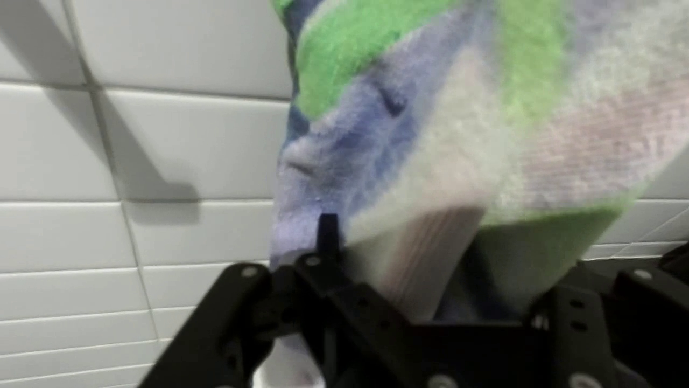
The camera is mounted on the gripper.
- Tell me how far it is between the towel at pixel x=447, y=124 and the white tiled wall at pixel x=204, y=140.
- Looks like 0.136 meters.
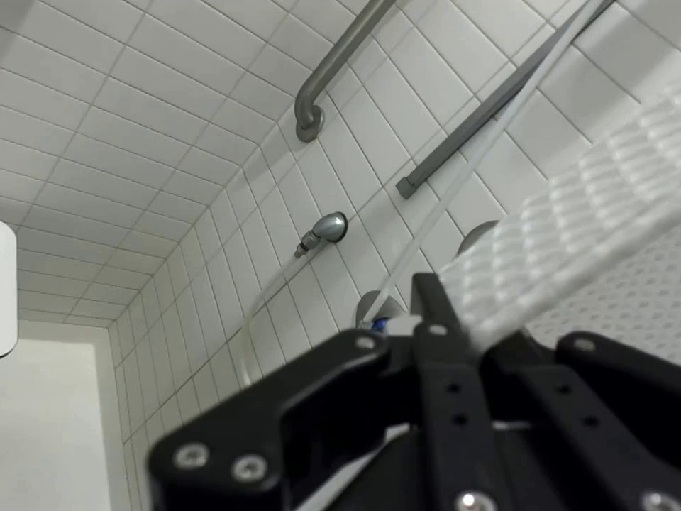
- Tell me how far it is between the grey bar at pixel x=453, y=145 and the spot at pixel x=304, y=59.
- Looks like 0.505 meters.
